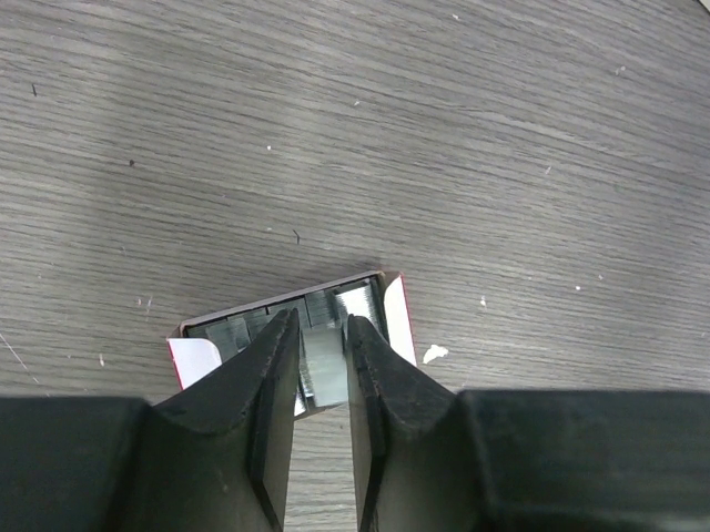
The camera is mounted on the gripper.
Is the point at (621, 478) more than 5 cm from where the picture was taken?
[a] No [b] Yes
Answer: [a]
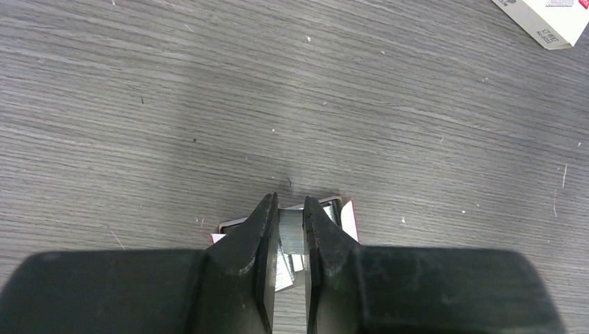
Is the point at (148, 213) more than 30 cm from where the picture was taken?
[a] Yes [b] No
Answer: [b]
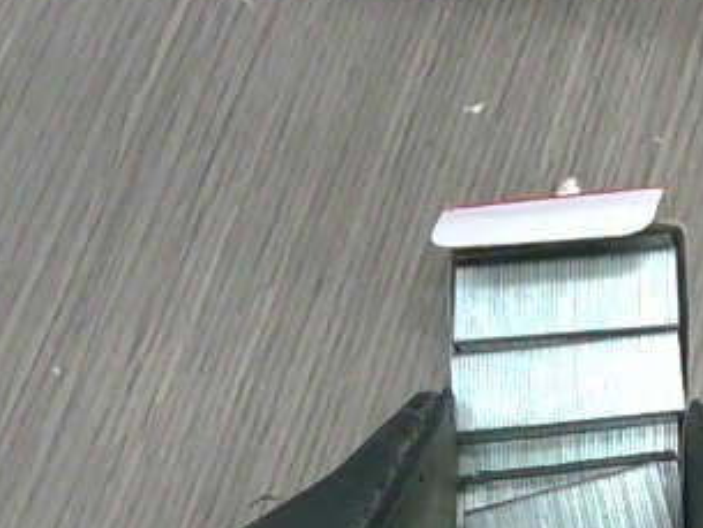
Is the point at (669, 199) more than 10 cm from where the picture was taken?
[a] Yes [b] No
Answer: [a]
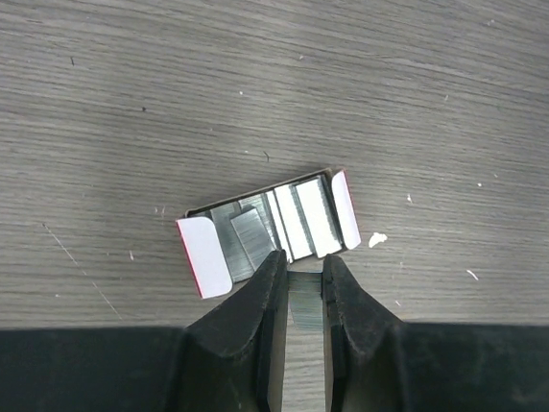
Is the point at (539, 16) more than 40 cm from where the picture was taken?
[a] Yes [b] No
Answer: [b]
